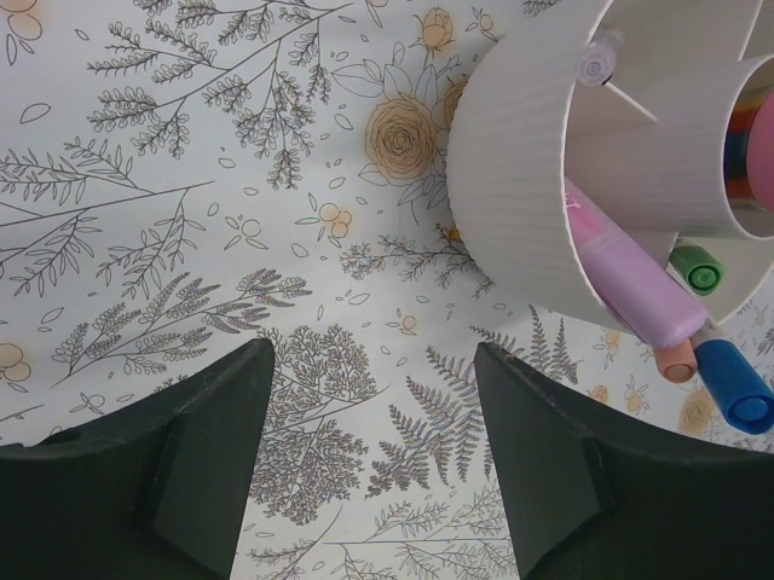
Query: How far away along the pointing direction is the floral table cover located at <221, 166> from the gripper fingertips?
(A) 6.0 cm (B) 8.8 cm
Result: B
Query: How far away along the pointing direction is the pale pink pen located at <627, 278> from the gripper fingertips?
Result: 3.0 cm
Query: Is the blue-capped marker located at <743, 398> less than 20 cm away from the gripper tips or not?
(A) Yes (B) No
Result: A
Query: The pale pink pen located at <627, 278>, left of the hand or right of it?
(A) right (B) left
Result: A
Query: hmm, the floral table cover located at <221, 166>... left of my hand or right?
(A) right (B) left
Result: B
